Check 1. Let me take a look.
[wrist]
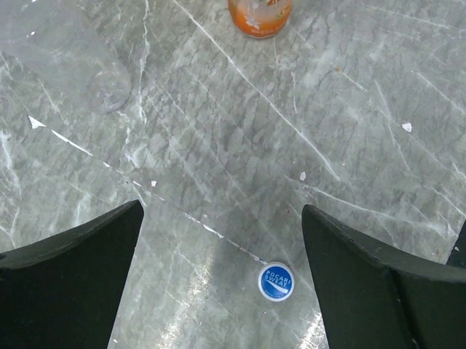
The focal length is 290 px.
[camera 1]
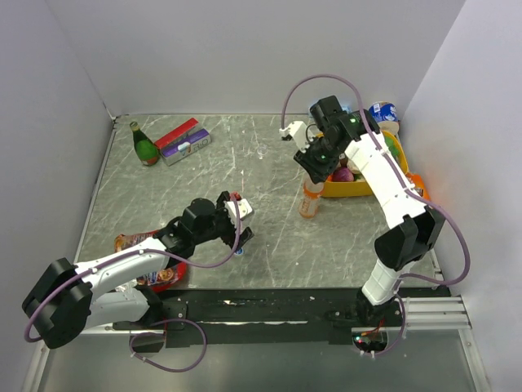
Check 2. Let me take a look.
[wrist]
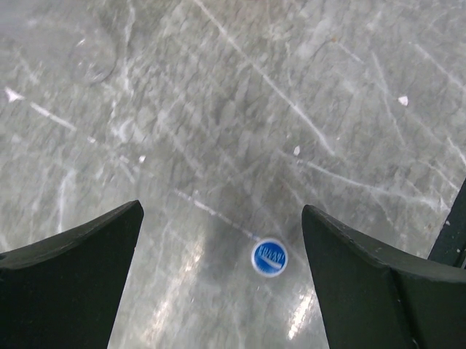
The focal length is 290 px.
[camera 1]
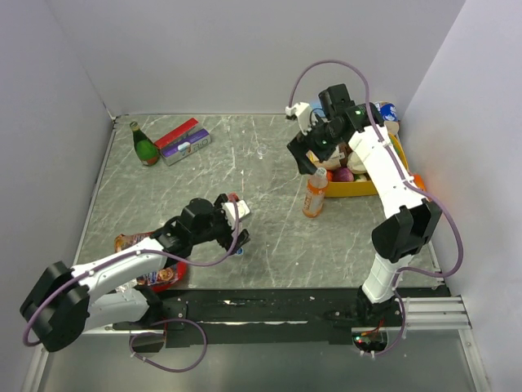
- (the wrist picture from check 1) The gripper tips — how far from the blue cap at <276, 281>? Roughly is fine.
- 0.11 metres
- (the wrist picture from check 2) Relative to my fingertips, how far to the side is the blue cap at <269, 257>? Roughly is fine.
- right 0.04 metres
